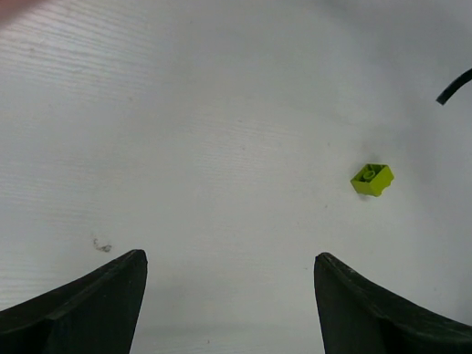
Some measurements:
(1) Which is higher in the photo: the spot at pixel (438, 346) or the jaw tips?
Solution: the jaw tips
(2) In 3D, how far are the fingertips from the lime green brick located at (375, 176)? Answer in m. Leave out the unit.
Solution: 0.283
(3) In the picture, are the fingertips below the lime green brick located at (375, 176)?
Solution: yes
